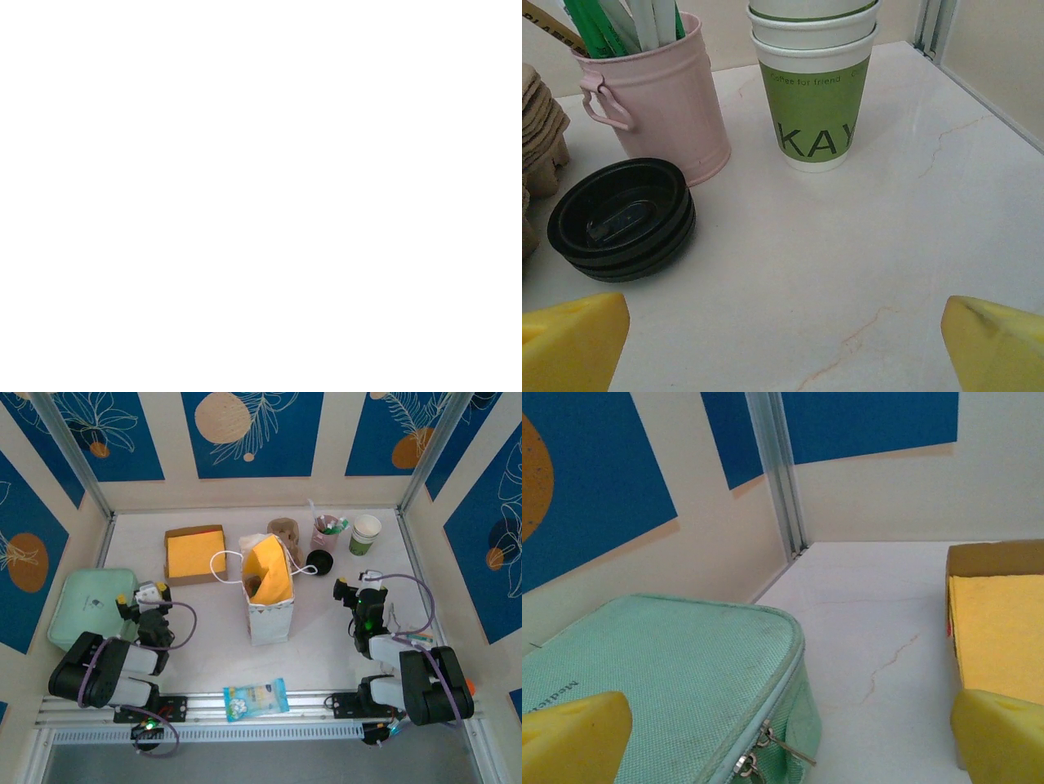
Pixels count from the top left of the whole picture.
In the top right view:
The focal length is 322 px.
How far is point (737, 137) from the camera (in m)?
0.32
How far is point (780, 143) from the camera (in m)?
0.27
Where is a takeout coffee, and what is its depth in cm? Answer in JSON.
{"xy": [814, 90], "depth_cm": 21.4}
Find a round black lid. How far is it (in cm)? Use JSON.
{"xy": [622, 218], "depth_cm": 22.3}
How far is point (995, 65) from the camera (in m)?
0.38
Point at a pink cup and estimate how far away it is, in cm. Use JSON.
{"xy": [657, 90], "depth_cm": 21.6}
